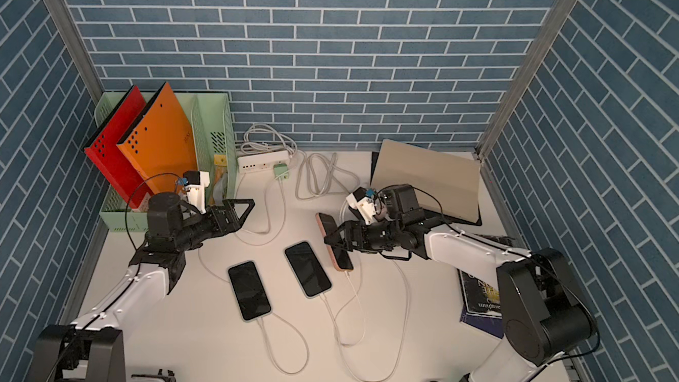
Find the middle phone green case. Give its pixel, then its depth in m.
(300, 255), 0.998 m
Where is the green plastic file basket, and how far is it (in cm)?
(209, 117), 104.0 cm
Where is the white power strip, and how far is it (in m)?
(260, 165), 1.148 m
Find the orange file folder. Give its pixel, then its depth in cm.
(158, 150), 98.9 cm
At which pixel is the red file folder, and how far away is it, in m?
(103, 147), 0.844 m
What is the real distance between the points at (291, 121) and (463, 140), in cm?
58.2
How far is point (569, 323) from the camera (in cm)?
48.0
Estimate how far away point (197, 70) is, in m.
1.050
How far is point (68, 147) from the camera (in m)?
0.954
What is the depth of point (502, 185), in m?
1.193
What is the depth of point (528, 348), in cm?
48.6
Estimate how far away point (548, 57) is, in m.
0.977
